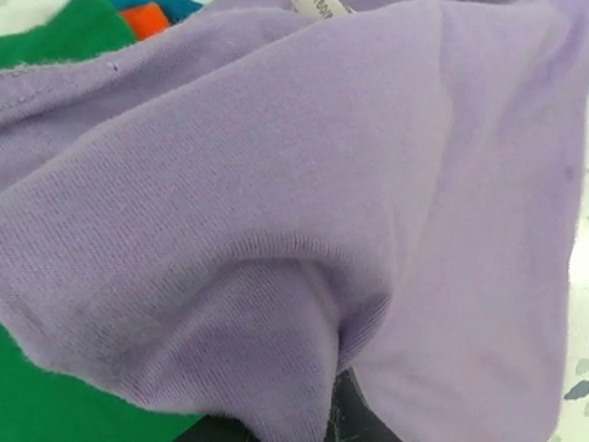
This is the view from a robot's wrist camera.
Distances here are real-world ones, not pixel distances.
Judging from the image, how far is the spot at pixel (258, 411) from the spot at pixel (171, 372)?
1.7 cm
I'd like the distance from the camera to the spot at pixel (212, 189).
10.2 cm
How far away from the viewer does the spot at pixel (541, 142) sit?
24.9 cm
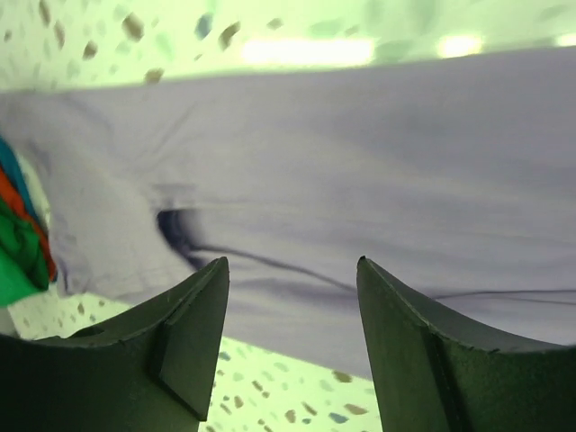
Judging from the image, how far is the spot at pixel (352, 100) from the spot at pixel (103, 224)?
32.1 cm
I'd like the distance from the camera to the spot at pixel (33, 265).
44.6 cm
How far away from the viewer does the spot at pixel (177, 387) sit?
8.4 cm
